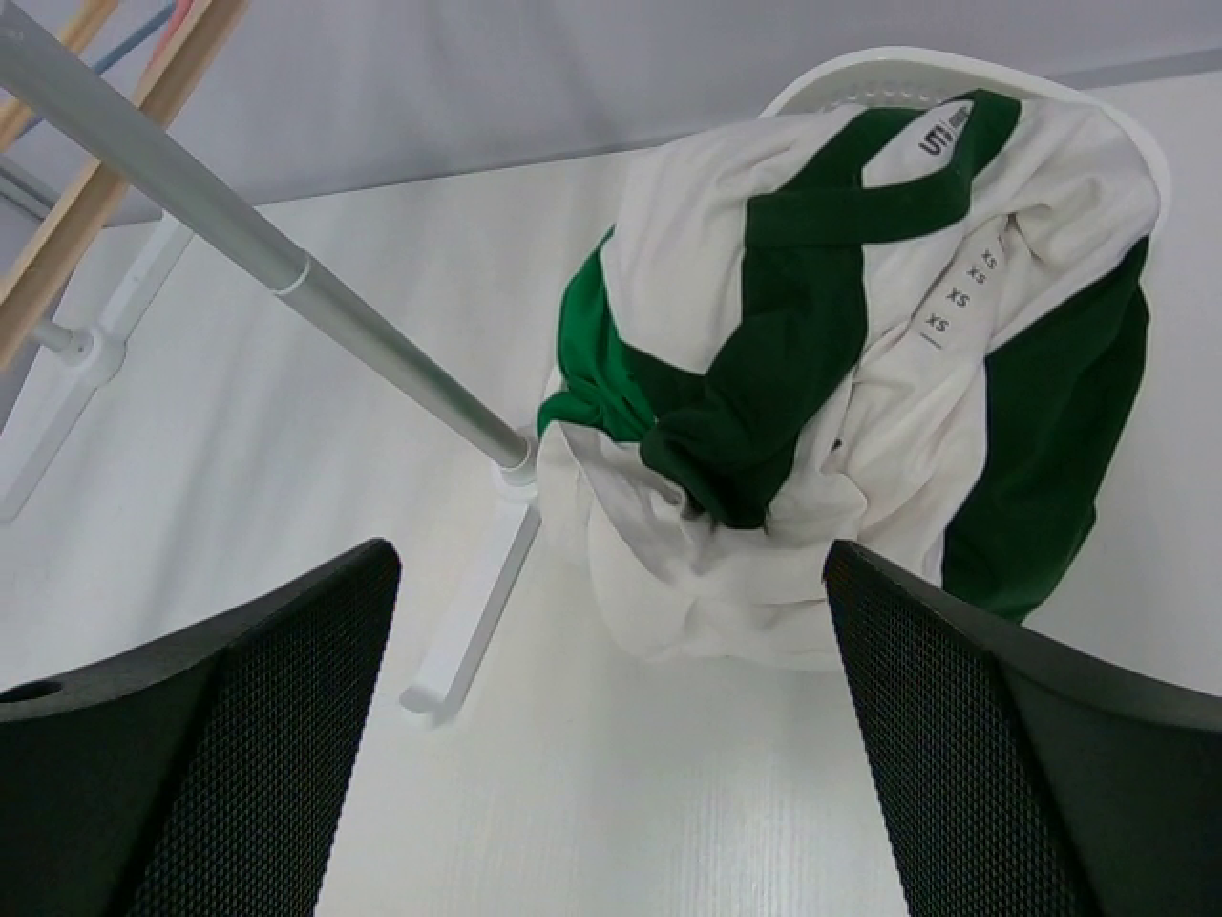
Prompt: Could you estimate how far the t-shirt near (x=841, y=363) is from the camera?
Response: Depth: 33.9 centimeters.

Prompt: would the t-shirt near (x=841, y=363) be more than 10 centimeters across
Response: Yes

